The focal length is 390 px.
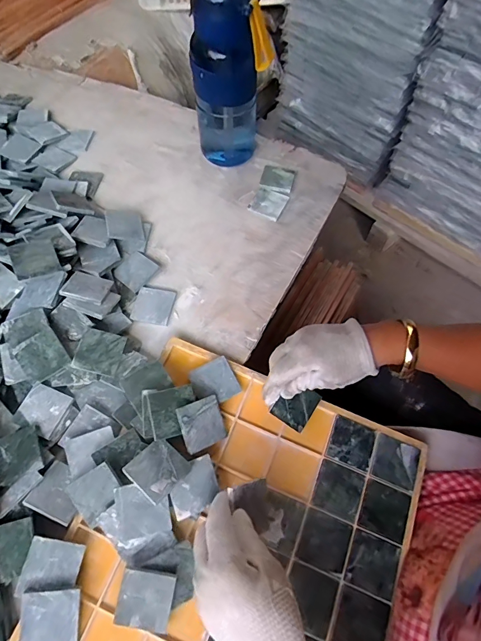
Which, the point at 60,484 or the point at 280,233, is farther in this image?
the point at 280,233

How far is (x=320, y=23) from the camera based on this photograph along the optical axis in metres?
0.837

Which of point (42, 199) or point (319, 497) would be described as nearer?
point (319, 497)

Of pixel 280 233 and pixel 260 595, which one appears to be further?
pixel 280 233

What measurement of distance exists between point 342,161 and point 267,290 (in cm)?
72.0

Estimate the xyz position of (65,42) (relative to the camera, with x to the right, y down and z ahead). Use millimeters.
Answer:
(-364, -580, 804)

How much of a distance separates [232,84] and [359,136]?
605 millimetres

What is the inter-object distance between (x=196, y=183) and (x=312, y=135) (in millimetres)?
610

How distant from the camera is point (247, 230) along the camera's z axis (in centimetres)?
54.9

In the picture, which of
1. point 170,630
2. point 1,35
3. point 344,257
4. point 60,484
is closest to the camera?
point 170,630

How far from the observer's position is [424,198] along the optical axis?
38.68 inches

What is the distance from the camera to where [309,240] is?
538 millimetres

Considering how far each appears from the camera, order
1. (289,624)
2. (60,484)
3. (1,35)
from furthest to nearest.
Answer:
(1,35) → (60,484) → (289,624)

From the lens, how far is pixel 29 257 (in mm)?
448

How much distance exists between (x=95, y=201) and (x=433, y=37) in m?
0.708

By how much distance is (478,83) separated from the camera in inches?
28.39

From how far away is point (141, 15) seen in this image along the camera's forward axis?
0.872 meters

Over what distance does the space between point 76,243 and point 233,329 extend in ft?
0.766

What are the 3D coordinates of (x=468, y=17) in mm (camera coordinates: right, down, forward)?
(397, -527, 671)

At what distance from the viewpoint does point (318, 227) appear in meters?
0.545

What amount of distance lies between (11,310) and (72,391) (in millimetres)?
127

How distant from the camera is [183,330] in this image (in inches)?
19.11

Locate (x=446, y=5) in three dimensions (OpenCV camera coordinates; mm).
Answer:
(370, -565, 693)
